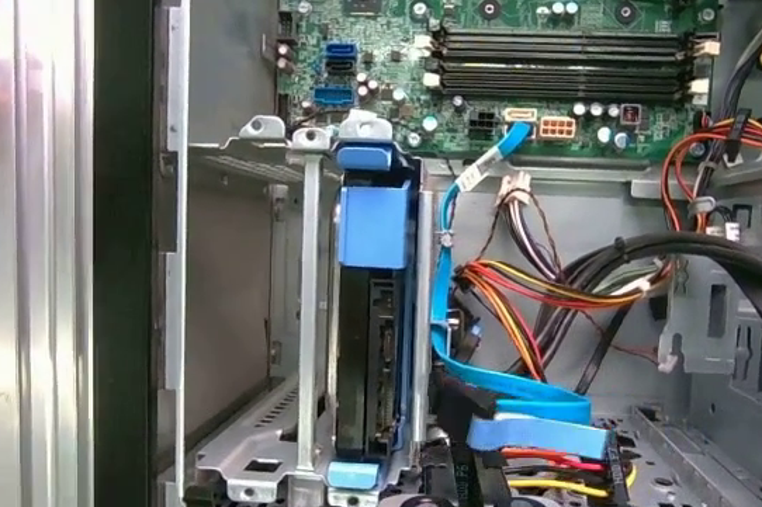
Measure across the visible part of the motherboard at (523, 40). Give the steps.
Actual size ≈ 23.5 cm
Edge pixels: (277, 39), (716, 42)
Size in the image = √((716 − 277)² + (42 − 39)²) = 439 px
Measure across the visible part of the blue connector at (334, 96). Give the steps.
Actual size ≈ 2.3 cm
Edge pixels: (314, 96), (354, 96)
Size in the image = 354 − 314 = 40 px
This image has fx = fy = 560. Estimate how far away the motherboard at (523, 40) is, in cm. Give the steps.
Distance = focal length × actual size ÷ size in the image = 560 × 23.5 ÷ 439 = 30.0 cm
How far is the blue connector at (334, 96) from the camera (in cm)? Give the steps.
Distance = focal length × actual size ÷ size in the image = 560 × 2.3 ÷ 40 = 32.2 cm
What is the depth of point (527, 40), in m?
0.306
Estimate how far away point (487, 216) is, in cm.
32.7
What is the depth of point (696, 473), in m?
0.231
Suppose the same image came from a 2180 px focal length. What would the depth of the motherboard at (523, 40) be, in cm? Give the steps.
Distance = focal length × actual size ÷ size in the image = 2180 × 23.5 ÷ 439 = 116.7 cm
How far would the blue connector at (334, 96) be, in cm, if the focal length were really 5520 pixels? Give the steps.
Distance = focal length × actual size ÷ size in the image = 5520 × 2.3 ÷ 40 = 317.4 cm
